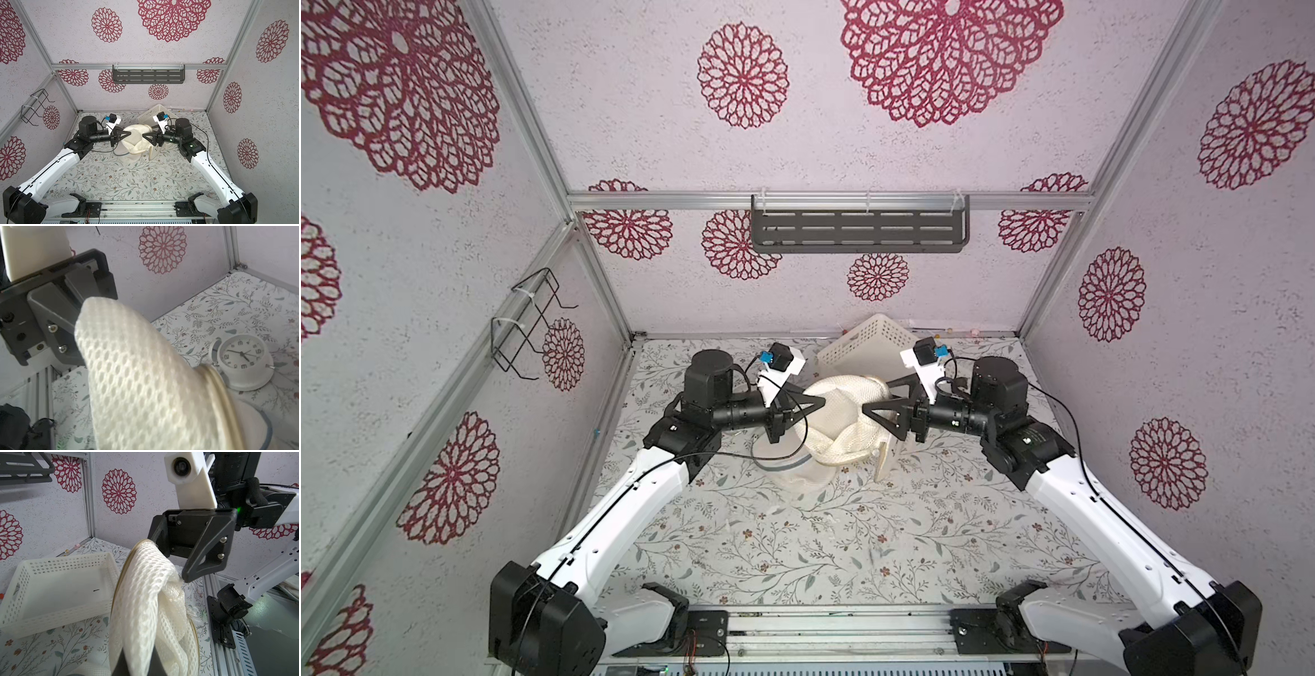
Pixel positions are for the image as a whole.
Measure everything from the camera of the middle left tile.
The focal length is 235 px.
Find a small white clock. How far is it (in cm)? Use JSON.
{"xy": [242, 358], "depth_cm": 49.0}
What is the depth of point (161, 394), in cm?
8.8
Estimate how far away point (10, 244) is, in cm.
15.8
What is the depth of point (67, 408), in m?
0.613
